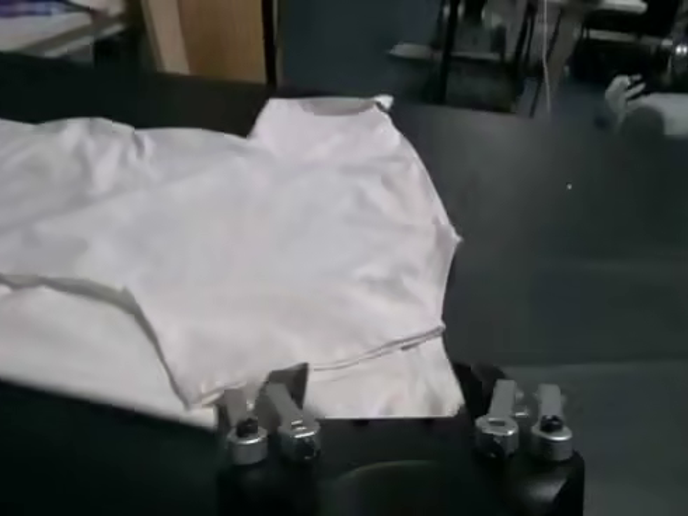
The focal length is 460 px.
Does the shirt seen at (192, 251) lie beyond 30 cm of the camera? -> Yes.
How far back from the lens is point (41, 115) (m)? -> 0.594 m.
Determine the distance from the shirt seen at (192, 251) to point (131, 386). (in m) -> 0.128 m.
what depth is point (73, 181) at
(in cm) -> 45.9 cm.
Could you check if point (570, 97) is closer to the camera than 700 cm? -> Yes.
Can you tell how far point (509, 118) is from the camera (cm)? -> 64.2 cm.
